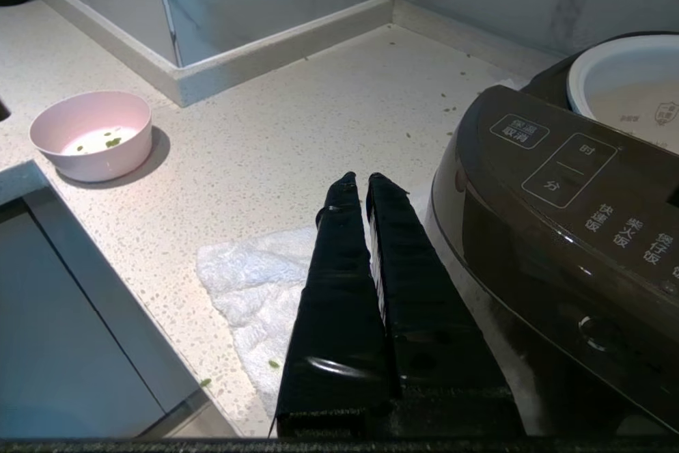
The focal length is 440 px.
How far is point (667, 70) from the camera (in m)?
0.34
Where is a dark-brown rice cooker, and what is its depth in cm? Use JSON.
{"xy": [613, 234], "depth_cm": 15.2}
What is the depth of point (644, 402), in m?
0.15
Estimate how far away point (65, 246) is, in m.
0.57
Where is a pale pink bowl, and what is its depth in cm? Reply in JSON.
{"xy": [91, 132], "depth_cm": 49.7}
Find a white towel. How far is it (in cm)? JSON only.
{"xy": [251, 282], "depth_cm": 35.1}
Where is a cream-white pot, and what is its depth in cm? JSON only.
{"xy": [667, 77], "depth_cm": 34.2}
